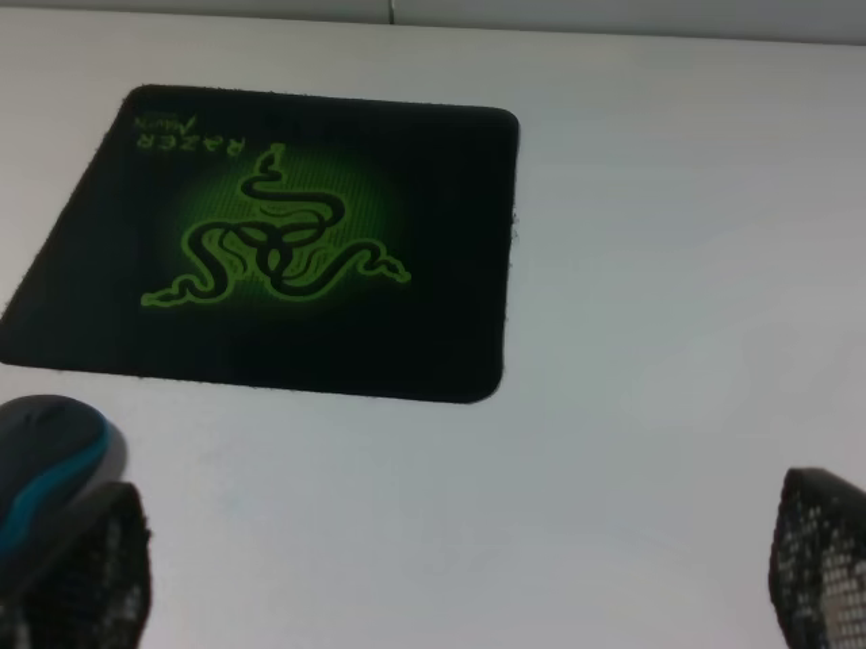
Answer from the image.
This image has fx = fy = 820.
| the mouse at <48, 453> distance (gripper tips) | 31 centimeters |
